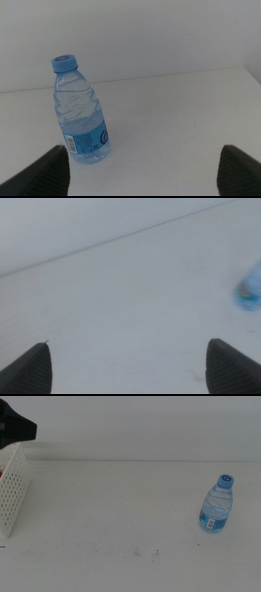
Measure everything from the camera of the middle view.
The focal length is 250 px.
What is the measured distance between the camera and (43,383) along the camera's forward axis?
0.11m

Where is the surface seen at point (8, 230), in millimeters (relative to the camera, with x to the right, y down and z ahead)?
(-226, -121, 463)

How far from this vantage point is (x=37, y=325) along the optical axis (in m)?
0.49

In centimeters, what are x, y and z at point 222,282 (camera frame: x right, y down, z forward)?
(20.0, -2.9, 57.1)

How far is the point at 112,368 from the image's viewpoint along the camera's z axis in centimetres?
45.5

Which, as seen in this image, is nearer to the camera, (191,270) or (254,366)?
(254,366)

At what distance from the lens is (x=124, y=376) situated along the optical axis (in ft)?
1.47

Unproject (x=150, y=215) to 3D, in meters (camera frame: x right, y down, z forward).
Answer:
(0.049, -0.196, 0.625)

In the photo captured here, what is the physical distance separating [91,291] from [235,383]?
47.3 cm

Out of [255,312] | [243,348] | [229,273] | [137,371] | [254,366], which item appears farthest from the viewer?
[229,273]

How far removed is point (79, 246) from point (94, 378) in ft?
0.99

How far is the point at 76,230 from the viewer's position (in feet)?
1.79

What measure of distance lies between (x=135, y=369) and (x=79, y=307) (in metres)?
0.17

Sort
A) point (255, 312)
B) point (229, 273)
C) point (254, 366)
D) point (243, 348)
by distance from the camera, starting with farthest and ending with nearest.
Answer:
point (229, 273) → point (255, 312) → point (243, 348) → point (254, 366)

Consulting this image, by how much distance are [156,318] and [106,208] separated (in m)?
0.25

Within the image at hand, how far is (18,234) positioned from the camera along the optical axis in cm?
48.2

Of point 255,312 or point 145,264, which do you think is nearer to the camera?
point 255,312

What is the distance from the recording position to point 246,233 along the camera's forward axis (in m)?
0.66

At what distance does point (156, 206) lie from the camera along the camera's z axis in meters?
0.61

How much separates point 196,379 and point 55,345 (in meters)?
0.26

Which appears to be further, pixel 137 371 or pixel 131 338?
pixel 131 338

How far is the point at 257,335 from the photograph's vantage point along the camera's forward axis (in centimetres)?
50.4

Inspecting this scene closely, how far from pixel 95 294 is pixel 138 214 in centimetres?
21.9
